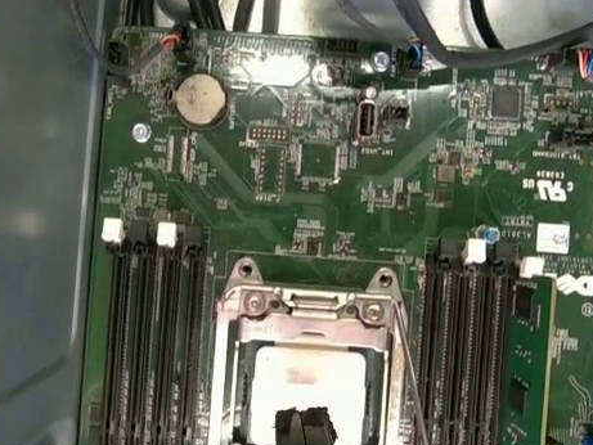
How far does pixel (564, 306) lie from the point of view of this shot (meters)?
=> Roughly 0.209 m from the viewpoint.
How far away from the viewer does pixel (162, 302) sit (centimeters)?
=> 20.0 cm, roughly.
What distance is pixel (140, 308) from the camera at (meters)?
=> The depth is 0.200 m.
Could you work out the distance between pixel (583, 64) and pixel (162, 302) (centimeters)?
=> Roughly 18.3 cm in a straight line.
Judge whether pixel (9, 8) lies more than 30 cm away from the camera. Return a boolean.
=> False
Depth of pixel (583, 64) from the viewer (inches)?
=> It's 7.6 in away.
